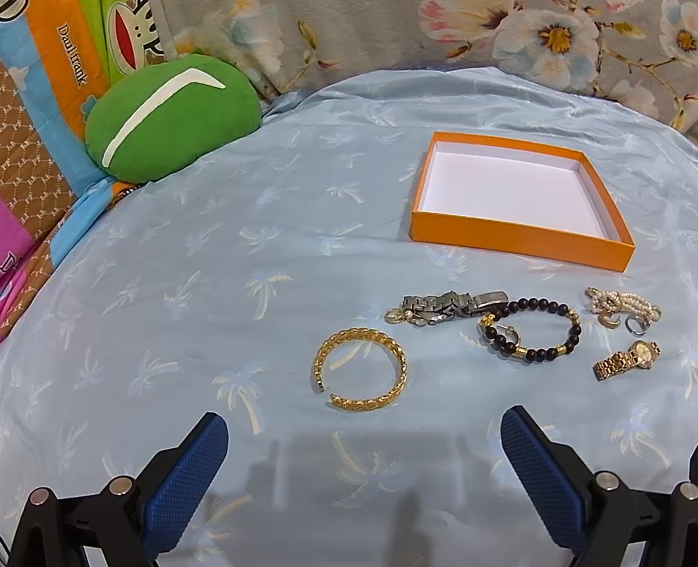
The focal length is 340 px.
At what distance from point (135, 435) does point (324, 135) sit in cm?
48.6

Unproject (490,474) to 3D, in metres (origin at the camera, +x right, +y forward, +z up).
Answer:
(0.075, 0.148, -0.100)

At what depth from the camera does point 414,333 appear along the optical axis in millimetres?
224

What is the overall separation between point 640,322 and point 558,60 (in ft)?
1.83

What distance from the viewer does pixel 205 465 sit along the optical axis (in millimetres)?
87

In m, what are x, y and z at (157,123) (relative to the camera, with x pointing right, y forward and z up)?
(-0.346, 0.499, 0.297)

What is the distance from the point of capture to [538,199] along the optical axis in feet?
1.07

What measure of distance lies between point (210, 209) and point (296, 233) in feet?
0.49

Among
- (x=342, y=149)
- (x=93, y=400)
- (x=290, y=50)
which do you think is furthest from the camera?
(x=290, y=50)

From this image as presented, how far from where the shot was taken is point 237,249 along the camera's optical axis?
325 millimetres

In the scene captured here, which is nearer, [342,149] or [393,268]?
[393,268]

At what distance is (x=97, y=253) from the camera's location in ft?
1.27

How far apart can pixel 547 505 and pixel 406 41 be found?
69.9 centimetres

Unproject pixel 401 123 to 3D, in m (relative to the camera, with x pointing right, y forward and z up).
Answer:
(0.086, 0.527, 0.272)

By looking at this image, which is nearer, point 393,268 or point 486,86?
point 393,268

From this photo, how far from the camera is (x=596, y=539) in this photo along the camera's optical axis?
0.04 metres

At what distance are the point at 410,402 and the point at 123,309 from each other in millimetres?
289

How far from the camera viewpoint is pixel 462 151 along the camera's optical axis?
412 mm

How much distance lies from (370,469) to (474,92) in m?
0.59

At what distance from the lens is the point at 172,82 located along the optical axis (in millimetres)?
514

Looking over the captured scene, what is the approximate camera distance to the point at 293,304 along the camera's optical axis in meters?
0.26

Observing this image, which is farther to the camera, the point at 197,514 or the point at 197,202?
the point at 197,202

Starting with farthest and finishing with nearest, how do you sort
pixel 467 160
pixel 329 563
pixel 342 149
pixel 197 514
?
pixel 342 149, pixel 467 160, pixel 197 514, pixel 329 563
